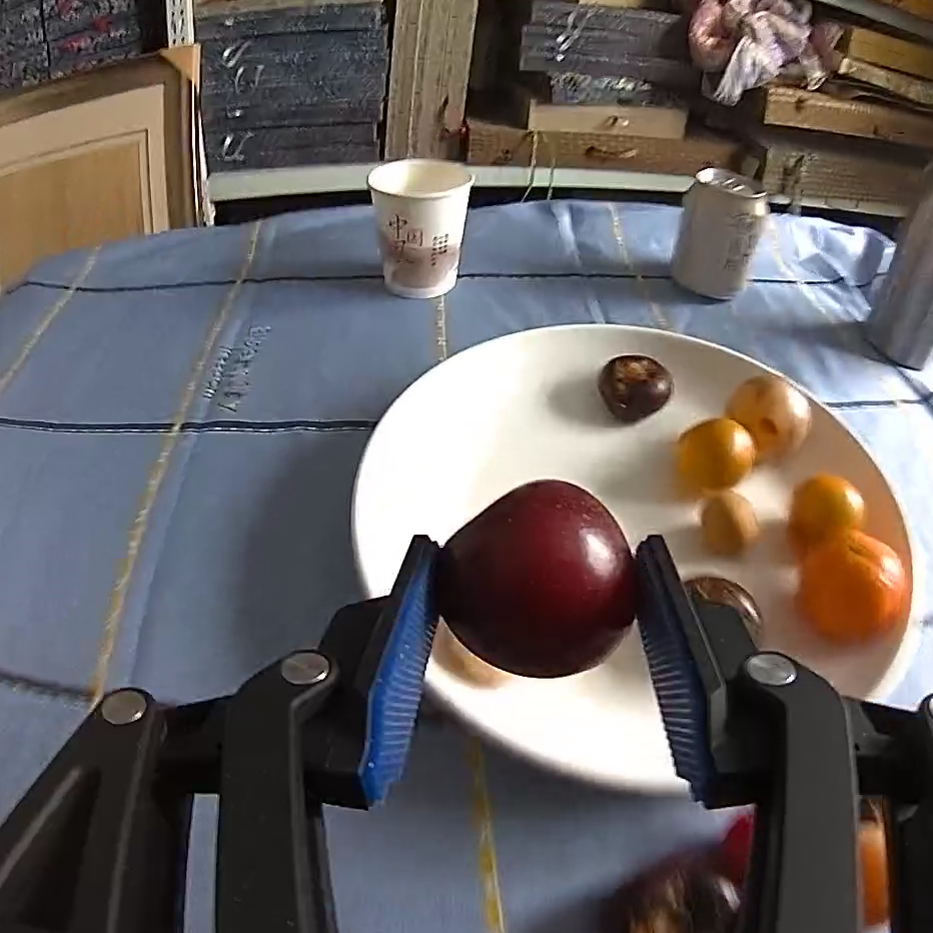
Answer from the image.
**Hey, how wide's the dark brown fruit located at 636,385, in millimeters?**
About 39 mm across.

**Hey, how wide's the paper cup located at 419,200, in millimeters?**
About 58 mm across.

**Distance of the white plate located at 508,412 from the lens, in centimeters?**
I'd estimate 32.2 cm.

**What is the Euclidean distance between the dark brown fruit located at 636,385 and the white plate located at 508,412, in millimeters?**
About 69 mm.

